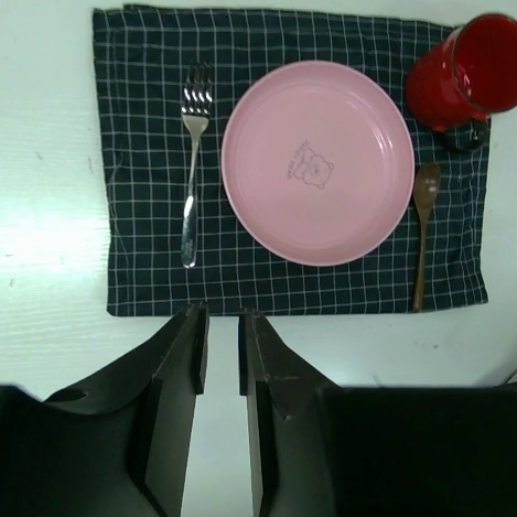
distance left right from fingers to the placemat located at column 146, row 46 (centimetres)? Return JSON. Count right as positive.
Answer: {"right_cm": -8.4}
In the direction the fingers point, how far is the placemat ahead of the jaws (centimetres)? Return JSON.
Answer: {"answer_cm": 33.7}
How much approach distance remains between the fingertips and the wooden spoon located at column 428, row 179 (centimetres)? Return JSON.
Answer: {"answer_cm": 28.3}
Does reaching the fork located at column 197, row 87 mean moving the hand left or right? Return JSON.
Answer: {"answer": "left"}
